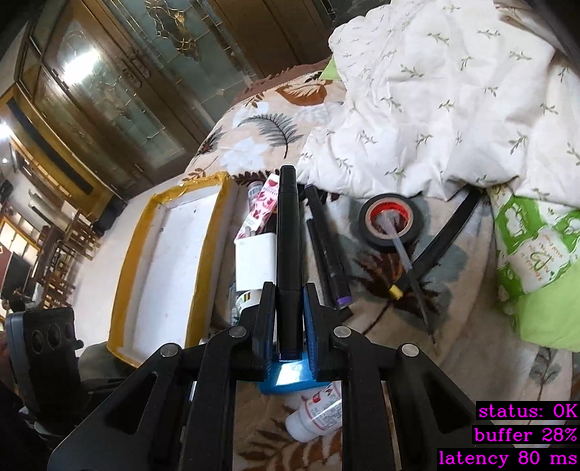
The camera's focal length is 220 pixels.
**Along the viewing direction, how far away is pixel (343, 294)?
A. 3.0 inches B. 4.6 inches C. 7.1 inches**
C.

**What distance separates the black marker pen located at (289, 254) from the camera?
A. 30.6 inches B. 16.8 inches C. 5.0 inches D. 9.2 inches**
C.

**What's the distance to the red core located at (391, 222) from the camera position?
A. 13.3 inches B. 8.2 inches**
B.

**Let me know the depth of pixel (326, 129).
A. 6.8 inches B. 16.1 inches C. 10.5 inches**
C.

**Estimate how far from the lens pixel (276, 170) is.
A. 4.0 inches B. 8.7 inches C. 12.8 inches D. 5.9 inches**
C.

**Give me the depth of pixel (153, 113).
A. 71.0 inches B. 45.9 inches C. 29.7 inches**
B.

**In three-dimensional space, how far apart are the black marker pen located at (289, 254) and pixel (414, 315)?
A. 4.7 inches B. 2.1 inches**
A.

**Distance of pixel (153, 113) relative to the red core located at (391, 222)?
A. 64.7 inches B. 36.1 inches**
A.

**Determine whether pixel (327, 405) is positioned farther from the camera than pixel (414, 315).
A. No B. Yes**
A.

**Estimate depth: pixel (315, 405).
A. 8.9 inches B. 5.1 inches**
B.

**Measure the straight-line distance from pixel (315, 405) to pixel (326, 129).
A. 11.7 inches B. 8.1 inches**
A.

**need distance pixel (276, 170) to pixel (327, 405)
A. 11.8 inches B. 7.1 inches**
A.

